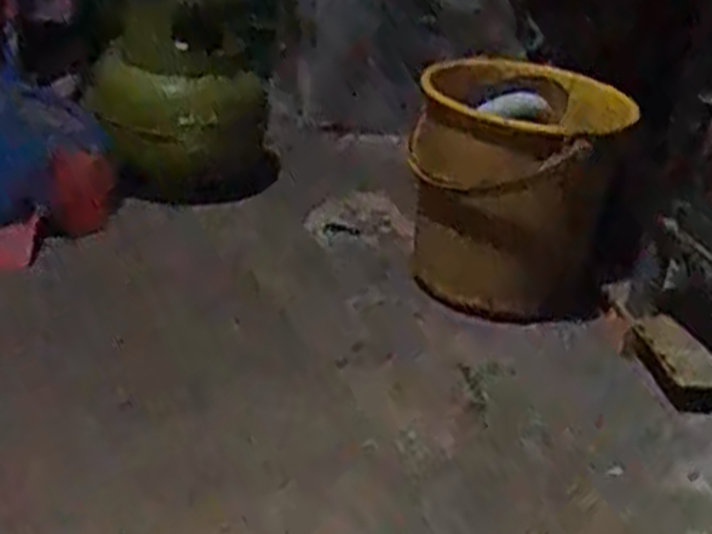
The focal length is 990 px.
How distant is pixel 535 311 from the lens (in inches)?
49.33

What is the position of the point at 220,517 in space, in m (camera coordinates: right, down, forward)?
(-0.120, 0.221, 0.882)

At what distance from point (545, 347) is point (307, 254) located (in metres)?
0.33

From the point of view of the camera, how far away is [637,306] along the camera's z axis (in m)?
1.21

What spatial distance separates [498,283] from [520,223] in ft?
0.28

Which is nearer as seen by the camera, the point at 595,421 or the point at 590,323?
the point at 595,421

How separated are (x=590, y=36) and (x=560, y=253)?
0.29 meters

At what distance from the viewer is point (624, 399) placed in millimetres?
1089

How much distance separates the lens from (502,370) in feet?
3.58

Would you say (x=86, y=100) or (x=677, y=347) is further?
(x=86, y=100)

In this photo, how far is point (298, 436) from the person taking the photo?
114.4 cm

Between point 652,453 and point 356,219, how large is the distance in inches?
21.10

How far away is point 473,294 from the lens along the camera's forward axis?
1221 millimetres

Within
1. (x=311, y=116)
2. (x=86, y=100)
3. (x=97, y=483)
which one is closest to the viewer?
(x=97, y=483)

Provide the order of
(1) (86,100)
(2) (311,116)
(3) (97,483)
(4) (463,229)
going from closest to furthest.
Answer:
(3) (97,483), (4) (463,229), (1) (86,100), (2) (311,116)

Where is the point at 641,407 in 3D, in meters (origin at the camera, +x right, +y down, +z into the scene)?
(0.310, 0.153, 1.071)

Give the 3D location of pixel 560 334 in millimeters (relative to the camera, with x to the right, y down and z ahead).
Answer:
(253, 84, 1228)

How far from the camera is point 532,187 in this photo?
3.748 ft

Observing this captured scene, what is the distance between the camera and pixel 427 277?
1.23m

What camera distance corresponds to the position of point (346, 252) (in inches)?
53.93

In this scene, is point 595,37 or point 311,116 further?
point 311,116

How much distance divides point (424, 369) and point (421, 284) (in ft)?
0.37

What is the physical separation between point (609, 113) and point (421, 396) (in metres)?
0.45
